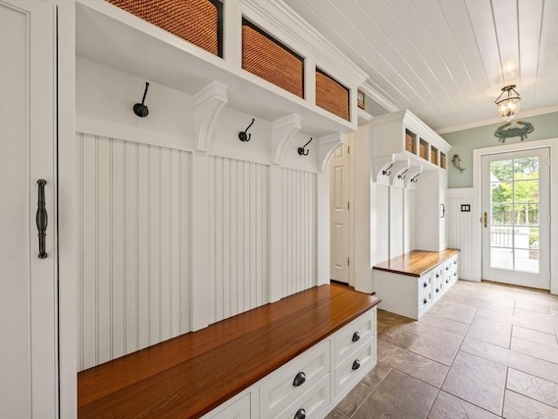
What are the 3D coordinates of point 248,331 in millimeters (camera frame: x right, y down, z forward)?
(-163, 669, 1407)

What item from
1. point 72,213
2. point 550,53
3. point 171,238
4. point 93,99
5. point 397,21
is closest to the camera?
point 72,213

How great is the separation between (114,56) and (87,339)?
1164 mm

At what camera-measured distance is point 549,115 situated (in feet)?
11.1

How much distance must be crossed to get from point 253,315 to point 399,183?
2.87 metres

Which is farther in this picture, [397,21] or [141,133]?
[397,21]

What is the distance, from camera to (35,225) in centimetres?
67

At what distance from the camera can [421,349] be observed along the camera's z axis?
210 cm

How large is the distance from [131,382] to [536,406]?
2239 millimetres

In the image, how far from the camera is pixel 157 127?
1.27m

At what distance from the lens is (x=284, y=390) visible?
3.97 ft

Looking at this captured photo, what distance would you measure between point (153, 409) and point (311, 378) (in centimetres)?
79

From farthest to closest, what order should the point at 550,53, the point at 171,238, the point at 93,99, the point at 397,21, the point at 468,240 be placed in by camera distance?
the point at 468,240
the point at 550,53
the point at 397,21
the point at 171,238
the point at 93,99

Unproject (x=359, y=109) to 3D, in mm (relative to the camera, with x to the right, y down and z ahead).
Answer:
(905, -1116, 2803)

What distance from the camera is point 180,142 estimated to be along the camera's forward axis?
134cm

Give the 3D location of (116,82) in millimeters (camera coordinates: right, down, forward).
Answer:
(-706, -551, 1144)

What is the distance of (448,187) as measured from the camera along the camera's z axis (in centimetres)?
427

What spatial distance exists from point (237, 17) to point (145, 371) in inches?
63.3

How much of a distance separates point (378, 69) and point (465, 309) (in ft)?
9.37

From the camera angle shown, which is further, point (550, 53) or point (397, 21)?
point (550, 53)

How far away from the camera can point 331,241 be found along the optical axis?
3.38m

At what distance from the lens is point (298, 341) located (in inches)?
50.8

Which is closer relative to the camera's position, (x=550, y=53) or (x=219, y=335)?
(x=219, y=335)
